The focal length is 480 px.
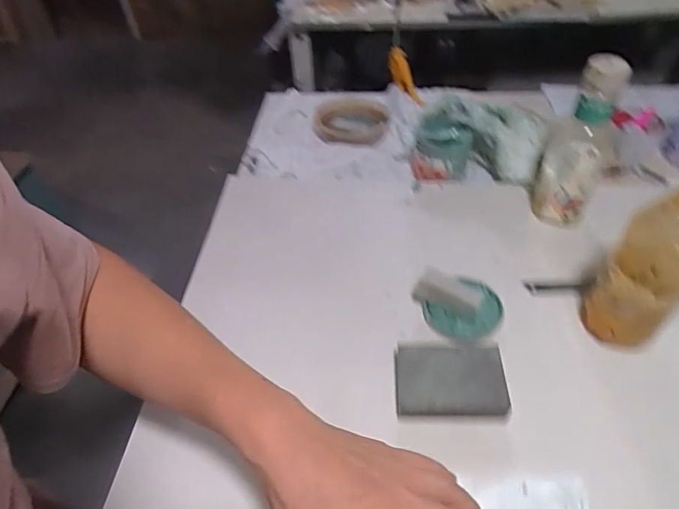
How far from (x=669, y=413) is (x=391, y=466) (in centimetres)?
32.5

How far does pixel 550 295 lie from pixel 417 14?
1.06 meters

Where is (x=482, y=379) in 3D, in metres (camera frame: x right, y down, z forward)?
(0.134, 0.117, 0.442)

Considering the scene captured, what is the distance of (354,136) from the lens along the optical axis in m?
0.80

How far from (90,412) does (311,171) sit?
1426 mm

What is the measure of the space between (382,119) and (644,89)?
58.5cm

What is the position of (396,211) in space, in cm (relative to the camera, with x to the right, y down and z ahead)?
(8.2, -6.2, 67.8)

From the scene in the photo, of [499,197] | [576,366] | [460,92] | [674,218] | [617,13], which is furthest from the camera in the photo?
[617,13]

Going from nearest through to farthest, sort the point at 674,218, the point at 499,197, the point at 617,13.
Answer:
the point at 674,218, the point at 499,197, the point at 617,13

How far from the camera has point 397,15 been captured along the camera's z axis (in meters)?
1.28

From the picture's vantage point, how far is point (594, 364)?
0.49 meters

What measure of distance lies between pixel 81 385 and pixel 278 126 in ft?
4.43

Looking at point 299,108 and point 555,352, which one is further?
point 299,108

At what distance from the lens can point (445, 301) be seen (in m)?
0.50

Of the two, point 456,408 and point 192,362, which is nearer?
point 192,362

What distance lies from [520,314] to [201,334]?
1.132 feet

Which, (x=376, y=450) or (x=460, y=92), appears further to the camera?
(x=460, y=92)

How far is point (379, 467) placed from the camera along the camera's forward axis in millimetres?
313

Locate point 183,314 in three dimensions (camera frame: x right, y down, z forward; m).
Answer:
(-0.119, 0.045, 0.366)

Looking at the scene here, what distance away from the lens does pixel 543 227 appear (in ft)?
2.05

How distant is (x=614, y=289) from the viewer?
447mm

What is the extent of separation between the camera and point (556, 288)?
541 millimetres

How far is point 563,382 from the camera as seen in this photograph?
49.3cm
